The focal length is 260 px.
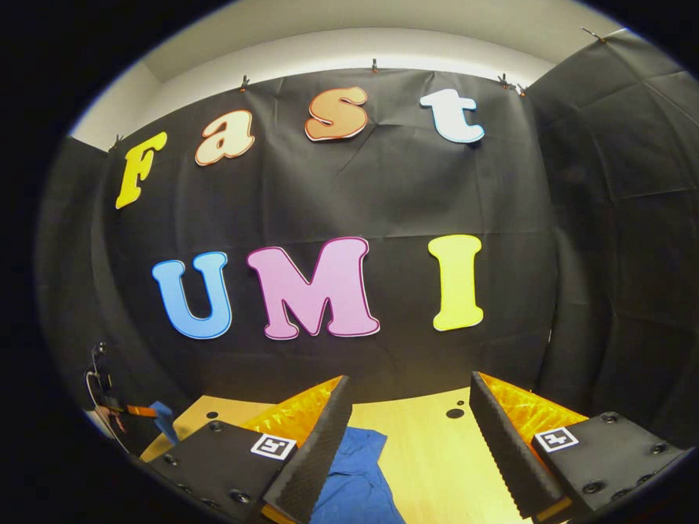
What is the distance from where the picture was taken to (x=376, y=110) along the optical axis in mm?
679

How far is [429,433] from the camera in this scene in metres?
0.519

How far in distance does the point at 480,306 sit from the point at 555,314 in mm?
341

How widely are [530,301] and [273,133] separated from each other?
3.517 feet

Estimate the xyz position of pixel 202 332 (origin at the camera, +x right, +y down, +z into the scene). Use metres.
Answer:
(-0.523, 0.259, 0.724)

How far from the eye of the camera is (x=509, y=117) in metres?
0.665

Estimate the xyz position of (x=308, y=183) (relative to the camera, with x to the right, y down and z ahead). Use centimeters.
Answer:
(-12.4, -24.9, 68.0)

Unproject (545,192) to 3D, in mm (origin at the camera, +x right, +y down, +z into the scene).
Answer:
(697, -308, 678)

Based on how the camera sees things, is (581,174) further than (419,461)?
Yes

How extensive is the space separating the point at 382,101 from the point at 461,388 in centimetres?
116.4

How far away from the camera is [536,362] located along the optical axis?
696mm

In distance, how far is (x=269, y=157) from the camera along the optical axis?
26.78 inches

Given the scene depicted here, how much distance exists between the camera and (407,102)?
674mm

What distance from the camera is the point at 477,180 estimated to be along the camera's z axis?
0.677 metres

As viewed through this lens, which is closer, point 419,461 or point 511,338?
point 419,461

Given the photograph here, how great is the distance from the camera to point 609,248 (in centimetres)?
45.5

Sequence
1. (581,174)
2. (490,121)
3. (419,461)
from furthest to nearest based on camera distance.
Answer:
(490,121) → (581,174) → (419,461)

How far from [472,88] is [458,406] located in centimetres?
131.6

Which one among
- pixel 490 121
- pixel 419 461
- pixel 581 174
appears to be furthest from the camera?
pixel 490 121

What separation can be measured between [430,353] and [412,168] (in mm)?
646

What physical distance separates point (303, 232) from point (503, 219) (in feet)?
2.024

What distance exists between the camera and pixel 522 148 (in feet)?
2.208

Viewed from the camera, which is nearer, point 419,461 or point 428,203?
point 419,461
